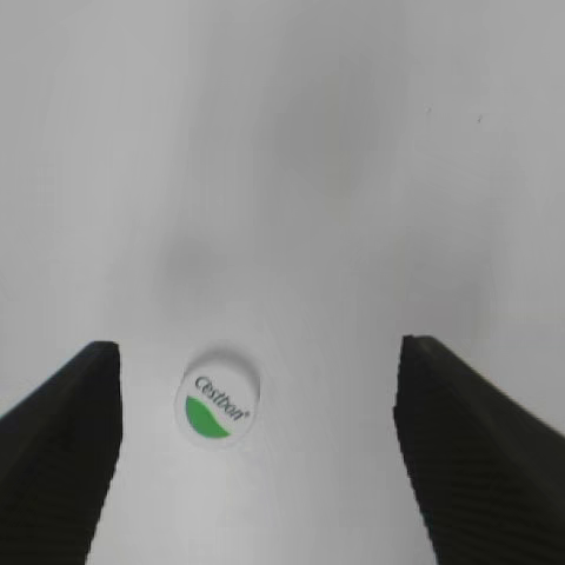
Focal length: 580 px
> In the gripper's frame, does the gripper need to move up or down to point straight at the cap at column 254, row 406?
Down.
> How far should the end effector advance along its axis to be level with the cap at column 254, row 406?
Approx. 3.0 in.
